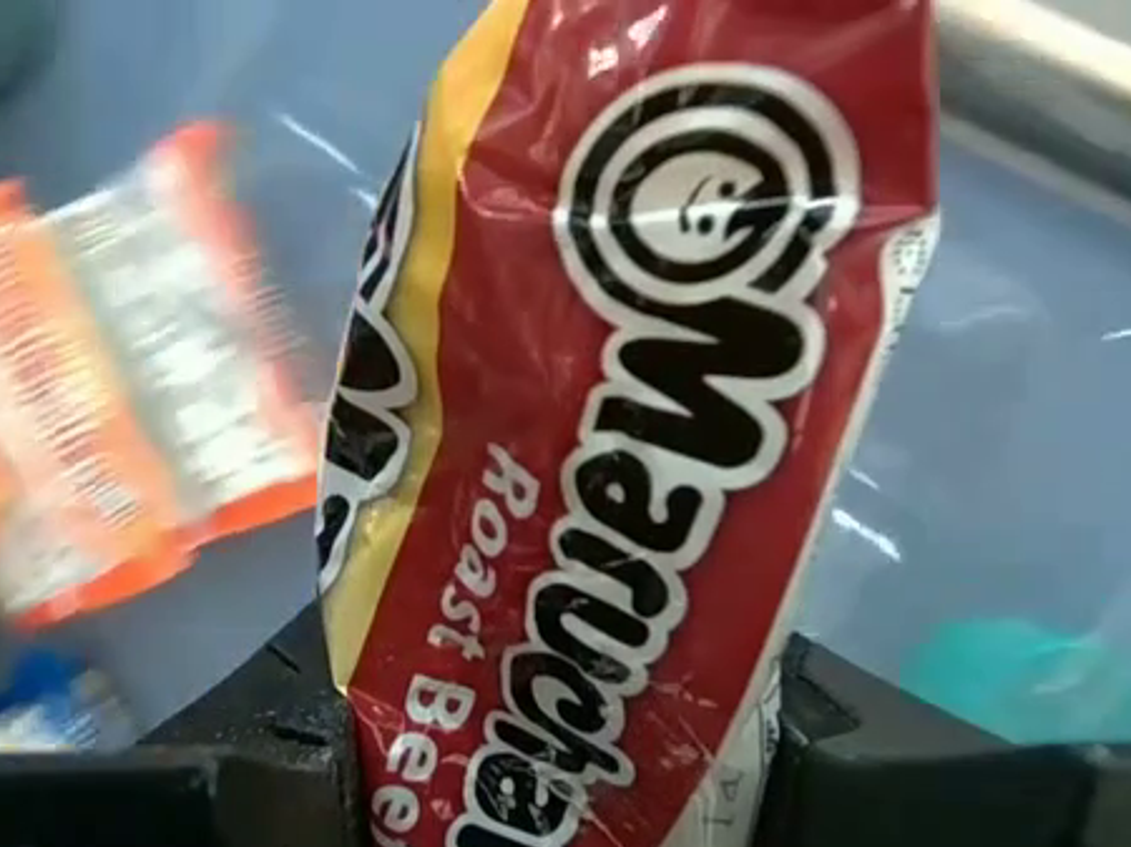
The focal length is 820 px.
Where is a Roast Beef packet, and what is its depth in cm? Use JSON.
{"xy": [622, 428], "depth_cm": 6.2}
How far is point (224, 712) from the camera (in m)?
0.063
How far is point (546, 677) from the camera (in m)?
0.066
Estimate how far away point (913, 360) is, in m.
0.271
